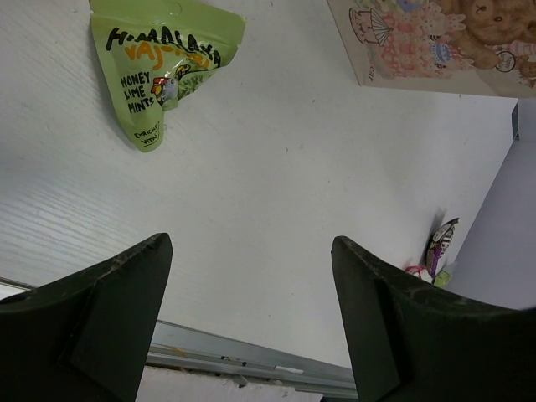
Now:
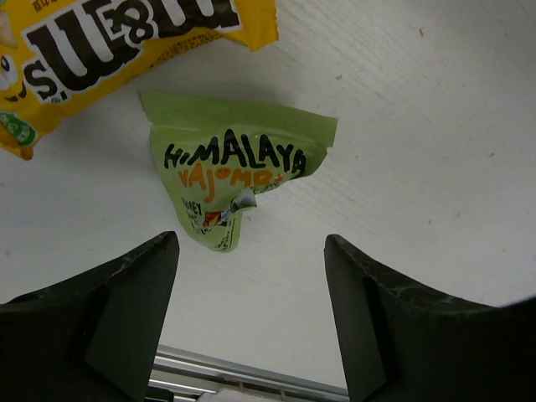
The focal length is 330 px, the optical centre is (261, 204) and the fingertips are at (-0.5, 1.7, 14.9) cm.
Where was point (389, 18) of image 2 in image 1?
out of view
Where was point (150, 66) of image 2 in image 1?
out of view
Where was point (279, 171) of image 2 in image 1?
[206, 57]
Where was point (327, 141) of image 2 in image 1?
[237, 40]
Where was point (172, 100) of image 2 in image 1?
out of view
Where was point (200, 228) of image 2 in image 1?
[145, 98]
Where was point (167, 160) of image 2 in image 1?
[112, 41]
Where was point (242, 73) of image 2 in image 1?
out of view
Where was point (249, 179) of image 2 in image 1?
[188, 55]
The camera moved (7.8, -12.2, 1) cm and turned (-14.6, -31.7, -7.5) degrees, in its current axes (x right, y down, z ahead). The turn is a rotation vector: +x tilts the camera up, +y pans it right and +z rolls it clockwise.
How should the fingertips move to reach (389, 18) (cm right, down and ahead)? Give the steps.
Match in image 1: out of view, so can't triangulate
Estimated depth ≈ 15.0 cm
Right of the camera ≈ 5.9 cm
Down from the camera ≈ -8.6 cm
From the fingertips = (right, down, depth) - fingertips = (5.9, -8.6, 15.0) - (-0.5, 1.7, 14.9) = (6.4, -10.3, 0.1) cm
Would the fingertips close on that exact spot? no
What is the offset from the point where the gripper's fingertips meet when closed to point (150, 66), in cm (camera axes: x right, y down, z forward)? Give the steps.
Match in image 1: out of view, so can't triangulate
Estimated depth ≈ 13.5 cm
Right of the camera = (x - centre x) × depth / focal length = (150 - 261) × 13.5 / 330 = -4.5 cm
Down from the camera = (y - centre y) × depth / focal length = (66 - 204) × 13.5 / 330 = -5.6 cm
From the fingertips = (right, down, depth) - fingertips = (-4.5, -5.6, 13.5) - (-0.5, 1.7, 14.9) = (-4.0, -7.3, -1.4) cm
Would the fingertips close on that exact spot? no
